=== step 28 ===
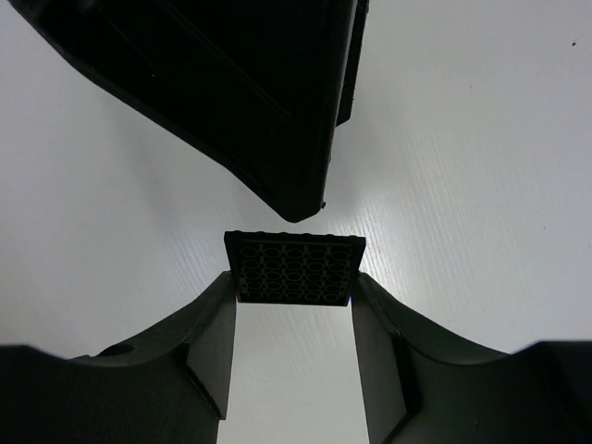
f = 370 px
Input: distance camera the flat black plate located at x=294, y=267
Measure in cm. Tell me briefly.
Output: 13.3 cm or so.
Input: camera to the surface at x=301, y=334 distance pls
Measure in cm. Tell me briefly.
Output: Maybe 31.0 cm.
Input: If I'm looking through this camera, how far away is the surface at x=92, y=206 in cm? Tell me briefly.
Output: The surface at x=92, y=206 sits about 29.3 cm away.
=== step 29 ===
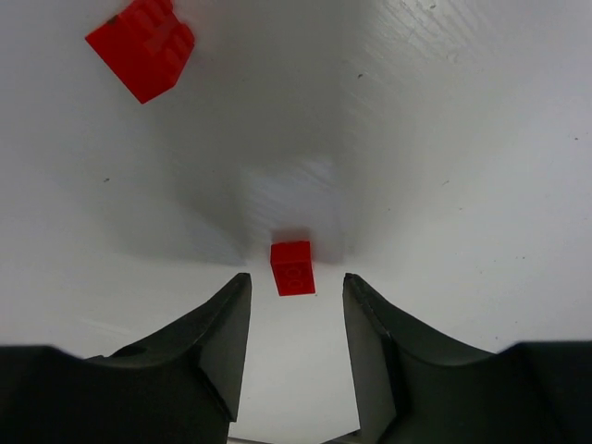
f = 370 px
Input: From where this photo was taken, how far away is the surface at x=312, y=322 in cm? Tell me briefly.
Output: 19.4 cm from the camera.
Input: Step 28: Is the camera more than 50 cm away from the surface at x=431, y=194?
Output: No
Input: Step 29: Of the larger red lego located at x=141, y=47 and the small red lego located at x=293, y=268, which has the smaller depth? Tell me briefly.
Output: the larger red lego
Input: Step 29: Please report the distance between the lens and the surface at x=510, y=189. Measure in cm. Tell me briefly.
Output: The depth is 13.1 cm.
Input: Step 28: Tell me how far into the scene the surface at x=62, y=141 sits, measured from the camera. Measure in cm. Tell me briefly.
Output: Roughly 28.2 cm.
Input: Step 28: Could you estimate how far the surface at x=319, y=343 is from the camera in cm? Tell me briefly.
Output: I'd estimate 31.1 cm.
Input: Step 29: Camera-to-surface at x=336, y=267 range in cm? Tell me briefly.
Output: The surface at x=336, y=267 sits about 16.1 cm away.
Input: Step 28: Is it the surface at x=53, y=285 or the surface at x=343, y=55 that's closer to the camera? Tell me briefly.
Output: Closer: the surface at x=343, y=55
